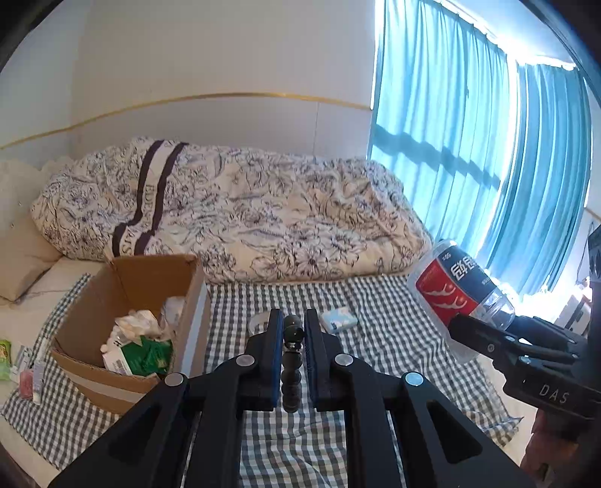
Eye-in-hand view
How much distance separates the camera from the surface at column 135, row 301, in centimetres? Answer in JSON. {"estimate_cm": 44.5}
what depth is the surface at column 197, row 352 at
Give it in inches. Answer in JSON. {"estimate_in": 12.3}
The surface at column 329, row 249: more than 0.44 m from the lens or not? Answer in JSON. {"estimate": true}
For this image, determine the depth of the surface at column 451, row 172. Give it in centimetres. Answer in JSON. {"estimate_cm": 138.0}
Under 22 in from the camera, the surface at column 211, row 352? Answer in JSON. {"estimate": true}
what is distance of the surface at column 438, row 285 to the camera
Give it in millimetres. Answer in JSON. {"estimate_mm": 138}
